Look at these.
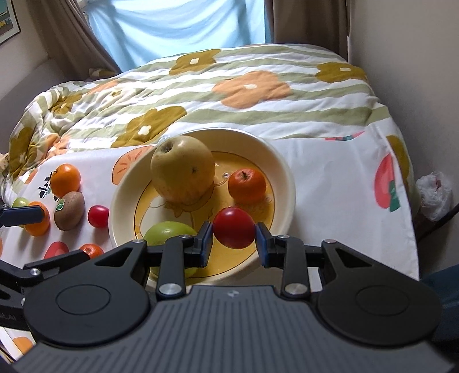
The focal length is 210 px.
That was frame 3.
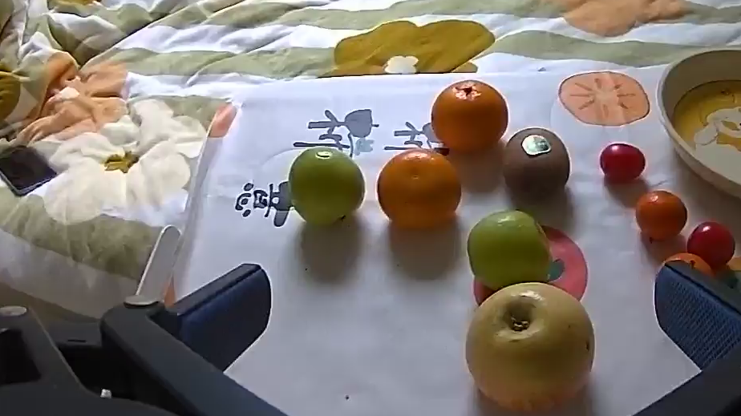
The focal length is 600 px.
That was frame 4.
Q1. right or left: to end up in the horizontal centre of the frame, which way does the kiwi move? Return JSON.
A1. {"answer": "left"}

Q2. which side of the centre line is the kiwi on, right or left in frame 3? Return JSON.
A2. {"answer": "left"}

